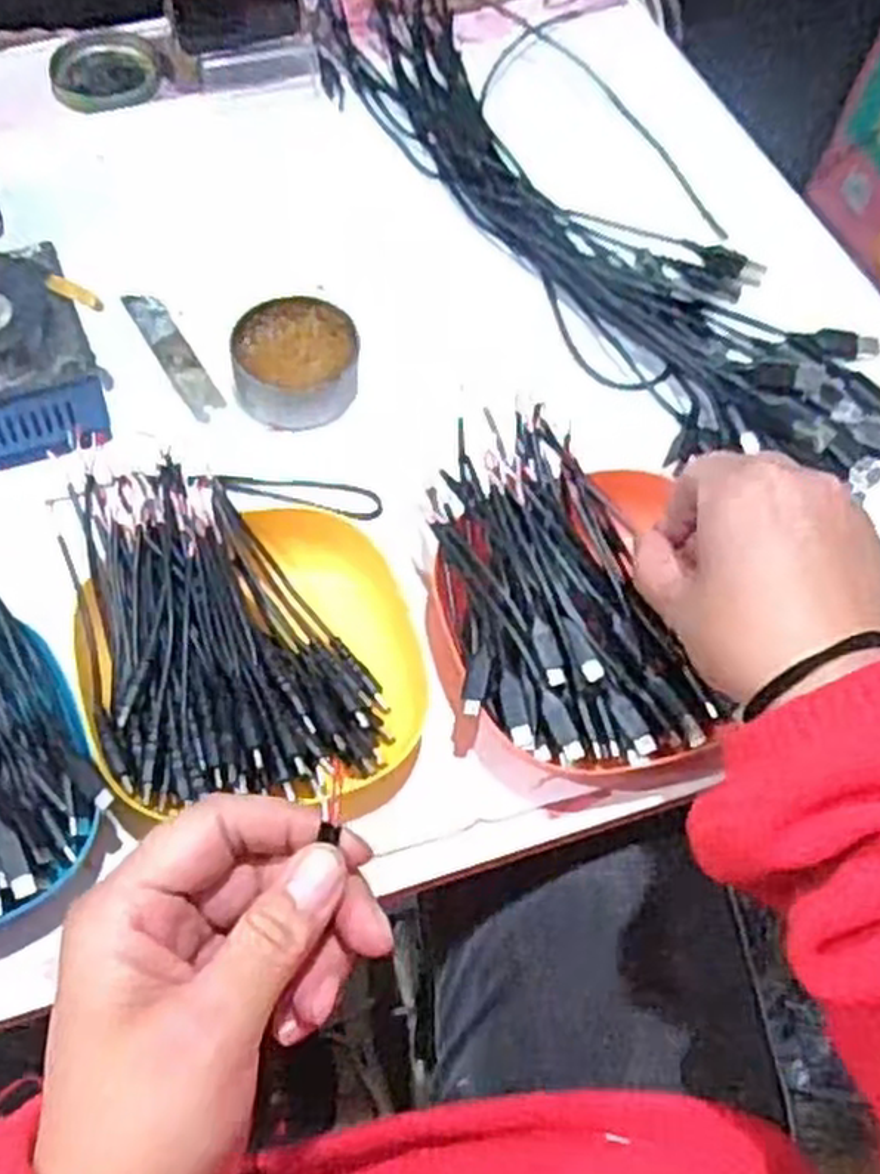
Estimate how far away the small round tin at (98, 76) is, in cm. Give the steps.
Endpoints: (48, 73), (162, 73)
Real size ≈ 6.9 cm
Size in pixels = 162 − 48 = 114 px
Focal length ≈ 1040 px
Depth = focal length × real size / size in pixels = 1040 × 6.9 / 114 = 62.9 cm
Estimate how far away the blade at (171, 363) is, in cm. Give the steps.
Endpoints: (131, 294), (209, 418)
Real size ≈ 7.6 cm
Size in pixels = √((209 − 131)² + (418 − 294)²) = 146 px
Depth = focal length × real size / size in pixels = 1040 × 7.6 / 146 = 54.1 cm
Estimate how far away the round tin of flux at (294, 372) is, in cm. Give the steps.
Endpoints: (294, 295), (294, 432)
Real size ≈ 6.8 cm
Size in pixels = 432 − 295 = 137 px
Depth = focal length × real size / size in pixels = 1040 × 6.8 / 137 = 51.6 cm
